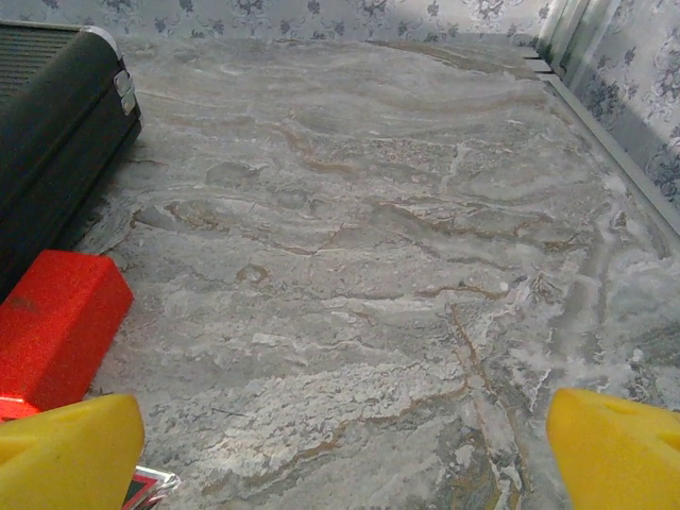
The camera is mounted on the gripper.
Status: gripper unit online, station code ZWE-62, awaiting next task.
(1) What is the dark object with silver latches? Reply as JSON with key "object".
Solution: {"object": "hard carrying case"}
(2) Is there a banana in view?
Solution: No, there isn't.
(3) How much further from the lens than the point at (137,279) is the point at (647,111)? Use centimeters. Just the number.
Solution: 15.7
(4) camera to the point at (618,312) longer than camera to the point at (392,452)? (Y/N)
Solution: Y.
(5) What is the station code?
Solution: The station code is ZWE-62.
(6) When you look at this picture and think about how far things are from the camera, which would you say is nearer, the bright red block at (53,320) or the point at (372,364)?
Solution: bright red block at (53,320)
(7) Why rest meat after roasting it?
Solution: Resting lets the juices settle back through the meat, so less runs out when it is cut.
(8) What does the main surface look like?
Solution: Grey, marble-patterned
